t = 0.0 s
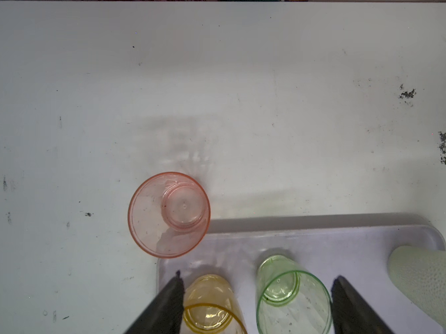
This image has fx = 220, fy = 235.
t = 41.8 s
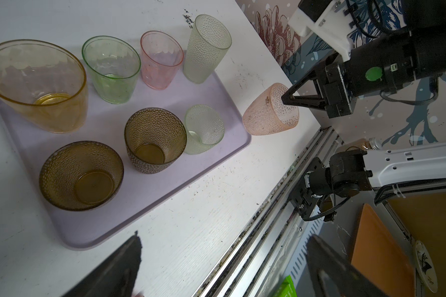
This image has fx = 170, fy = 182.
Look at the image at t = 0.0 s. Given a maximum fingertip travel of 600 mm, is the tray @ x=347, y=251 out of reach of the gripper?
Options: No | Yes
No
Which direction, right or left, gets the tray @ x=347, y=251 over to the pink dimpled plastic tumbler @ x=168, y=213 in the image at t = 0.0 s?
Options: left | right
left
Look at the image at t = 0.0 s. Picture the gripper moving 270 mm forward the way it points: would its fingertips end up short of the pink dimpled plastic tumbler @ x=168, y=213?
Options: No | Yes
No
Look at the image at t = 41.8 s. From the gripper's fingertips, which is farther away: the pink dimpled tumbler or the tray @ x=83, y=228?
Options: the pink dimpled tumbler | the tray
the pink dimpled tumbler
